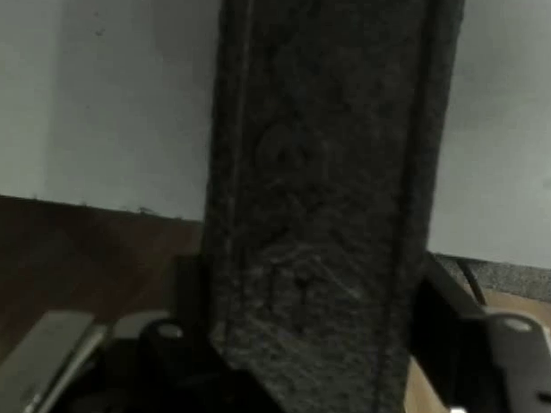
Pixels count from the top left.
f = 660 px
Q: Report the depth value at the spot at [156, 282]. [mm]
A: 862 millimetres.
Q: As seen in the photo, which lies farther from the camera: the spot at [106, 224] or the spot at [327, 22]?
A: The spot at [106, 224] is further.
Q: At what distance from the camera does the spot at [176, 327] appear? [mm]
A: 121 millimetres.
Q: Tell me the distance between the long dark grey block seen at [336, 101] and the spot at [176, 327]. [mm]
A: Somewhere around 60 millimetres.
